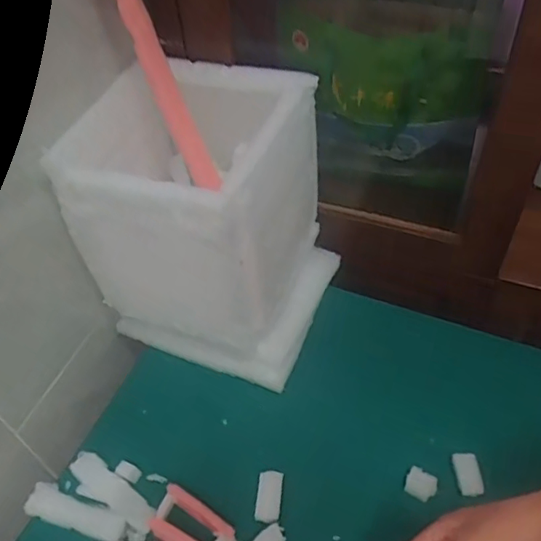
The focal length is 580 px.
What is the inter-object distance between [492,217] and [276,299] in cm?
27.9

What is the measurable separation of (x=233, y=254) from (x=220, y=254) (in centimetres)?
1.5

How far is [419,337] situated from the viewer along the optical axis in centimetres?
76.6

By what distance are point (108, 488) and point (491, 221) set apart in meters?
0.540

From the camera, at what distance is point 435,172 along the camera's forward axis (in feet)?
2.676

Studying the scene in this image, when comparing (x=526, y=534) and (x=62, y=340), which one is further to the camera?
(x=62, y=340)

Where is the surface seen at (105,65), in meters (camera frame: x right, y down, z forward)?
(-0.179, -0.222, 0.626)

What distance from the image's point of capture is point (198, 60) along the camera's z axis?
2.128 feet

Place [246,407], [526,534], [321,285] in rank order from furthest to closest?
1. [321,285]
2. [246,407]
3. [526,534]

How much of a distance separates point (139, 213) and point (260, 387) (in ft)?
0.917

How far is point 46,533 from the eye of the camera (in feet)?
2.057

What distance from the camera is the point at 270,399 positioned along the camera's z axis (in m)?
0.710

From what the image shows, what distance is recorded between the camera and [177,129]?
0.615 meters

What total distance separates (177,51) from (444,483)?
561 mm

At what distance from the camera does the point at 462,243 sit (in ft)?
2.374

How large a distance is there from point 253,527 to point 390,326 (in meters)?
0.313

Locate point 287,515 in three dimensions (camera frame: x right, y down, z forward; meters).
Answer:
(0.018, 0.263, 0.619)

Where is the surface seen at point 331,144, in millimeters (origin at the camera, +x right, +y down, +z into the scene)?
(84, -173, 793)

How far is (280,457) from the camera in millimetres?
660

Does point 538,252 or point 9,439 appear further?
point 538,252

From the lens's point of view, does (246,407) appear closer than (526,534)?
No

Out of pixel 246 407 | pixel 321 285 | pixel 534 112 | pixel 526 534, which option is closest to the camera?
pixel 526 534

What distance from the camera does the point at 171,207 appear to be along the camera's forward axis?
0.537 metres
